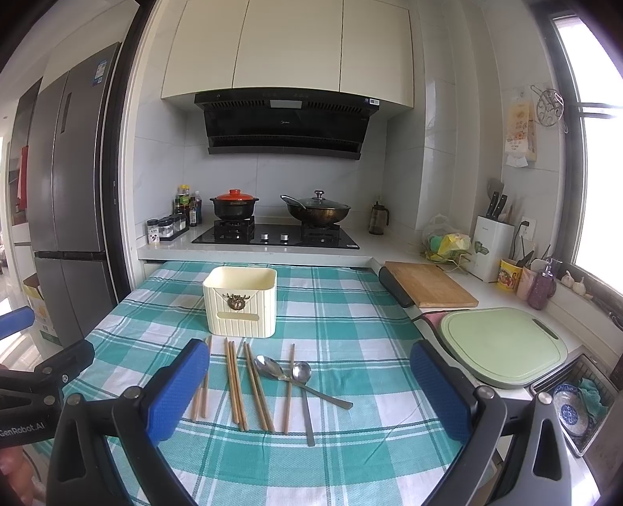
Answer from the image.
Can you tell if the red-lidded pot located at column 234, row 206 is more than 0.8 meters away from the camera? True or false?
true
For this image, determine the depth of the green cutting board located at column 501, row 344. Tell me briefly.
Around 0.395 meters.
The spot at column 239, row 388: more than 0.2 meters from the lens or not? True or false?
true
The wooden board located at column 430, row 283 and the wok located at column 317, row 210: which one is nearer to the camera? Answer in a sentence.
The wooden board is nearer the lens.
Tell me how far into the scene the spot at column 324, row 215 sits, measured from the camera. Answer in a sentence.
Its depth is about 1.107 meters.
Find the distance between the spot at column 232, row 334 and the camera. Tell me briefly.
Looks like 0.517 meters.
